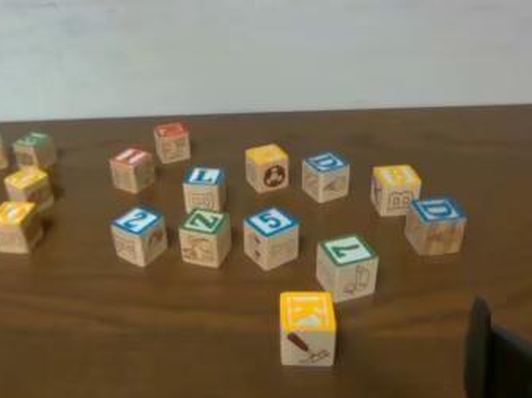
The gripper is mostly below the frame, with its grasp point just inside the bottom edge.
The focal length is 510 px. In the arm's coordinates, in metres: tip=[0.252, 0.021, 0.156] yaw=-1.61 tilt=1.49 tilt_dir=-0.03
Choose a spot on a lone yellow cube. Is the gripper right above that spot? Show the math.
Lone yellow cube: pixel (307, 324)
Going straight down, the gripper lands: below the picture
Offset right in the picture ~ 0.046 m
Offset up in the picture ~ 0.147 m
Picture right, in the arm's axes = (cos(yaw), sin(yaw)) = (cos(-1.61), sin(-1.61)) = (-0.039, -0.999)
Picture up, in the arm's axes = (-sin(yaw), cos(yaw)) = (0.999, -0.039)
Move = offset right * picture right + offset up * picture up = 0.046 * (-0.039, -0.999) + 0.147 * (0.999, -0.039) = (0.145, -0.052) m
Goal = tip + move = (0.252, 0.021) + (0.145, -0.052) = (0.397, -0.031) m
Distance to move = sqrt(0.145**2 + (-0.052)**2) = 0.154 m
Lined up (within 0.02 m)? 0.154 >= 0.02, so no
